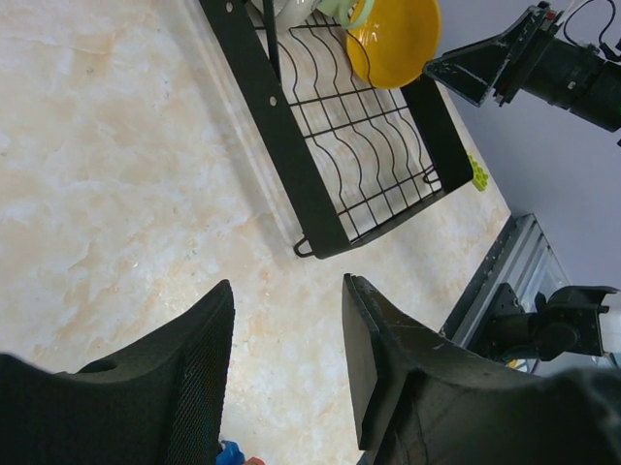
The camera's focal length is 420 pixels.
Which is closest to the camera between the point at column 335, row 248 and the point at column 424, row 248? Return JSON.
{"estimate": "point at column 335, row 248"}
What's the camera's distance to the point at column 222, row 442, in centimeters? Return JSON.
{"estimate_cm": 32.2}
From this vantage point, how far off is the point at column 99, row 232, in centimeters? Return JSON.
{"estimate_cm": 31.3}
